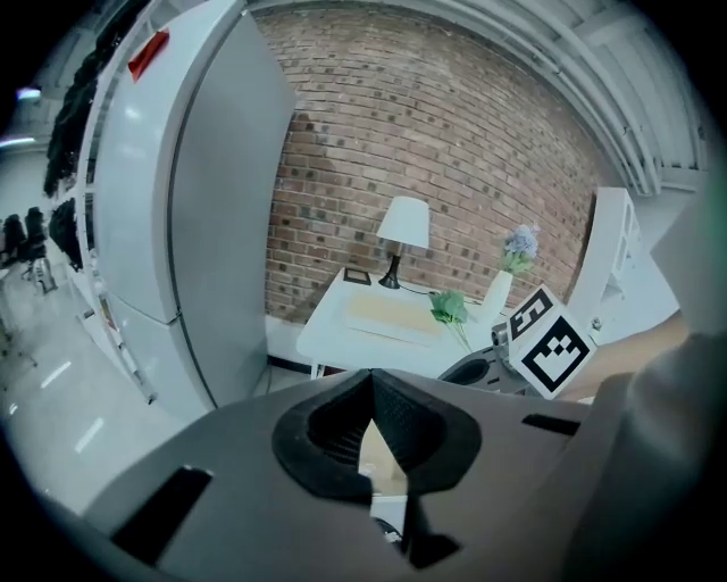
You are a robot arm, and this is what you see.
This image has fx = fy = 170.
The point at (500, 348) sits 6.5 in from the camera.
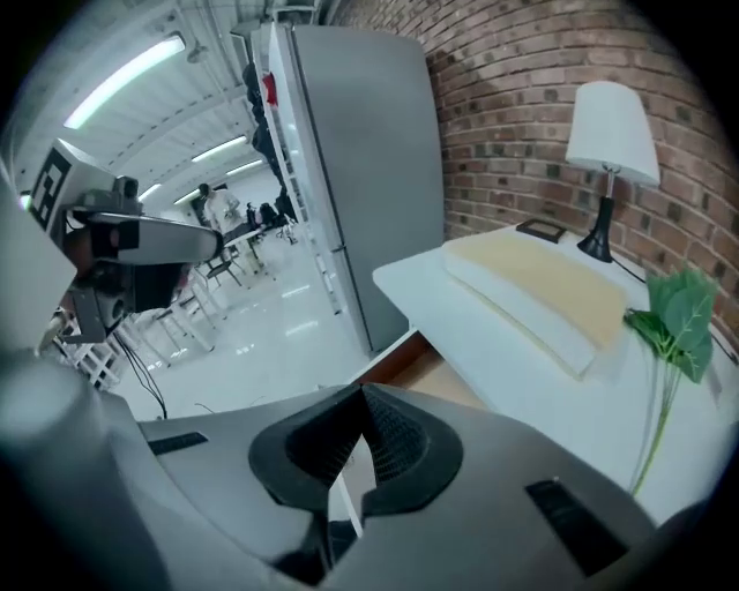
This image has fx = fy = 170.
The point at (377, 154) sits 19.5 in from the camera.
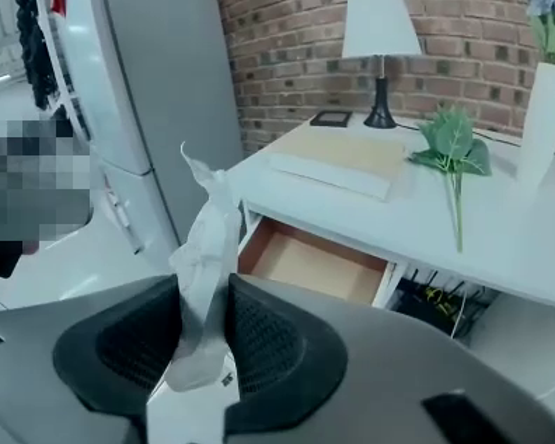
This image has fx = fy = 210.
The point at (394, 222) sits 11.7 in from the camera.
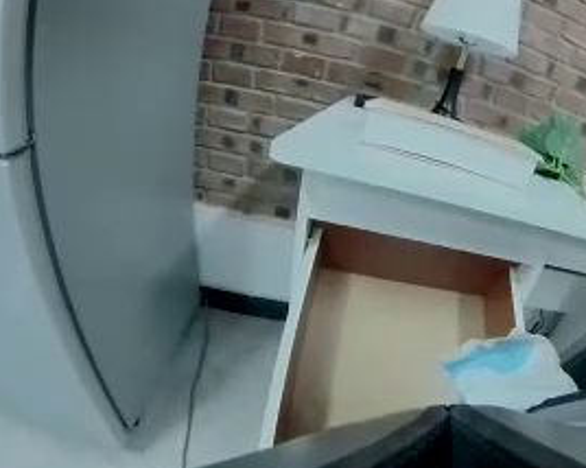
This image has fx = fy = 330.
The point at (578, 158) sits 15.8 in from the camera.
